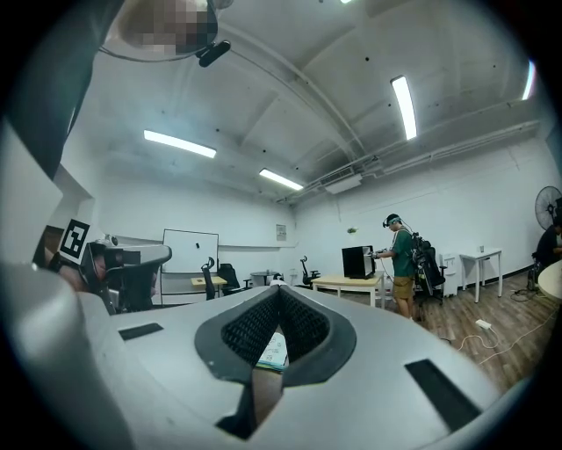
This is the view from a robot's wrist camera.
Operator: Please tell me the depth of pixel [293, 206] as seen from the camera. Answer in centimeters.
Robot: about 522.0 cm
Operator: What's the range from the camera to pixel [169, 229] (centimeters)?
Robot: about 234.4 cm
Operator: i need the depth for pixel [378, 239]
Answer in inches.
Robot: about 109.7 in
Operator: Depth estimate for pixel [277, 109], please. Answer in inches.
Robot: about 75.9 in
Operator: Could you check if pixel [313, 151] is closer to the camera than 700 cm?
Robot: yes
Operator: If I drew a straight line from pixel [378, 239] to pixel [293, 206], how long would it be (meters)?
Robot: about 3.238 m
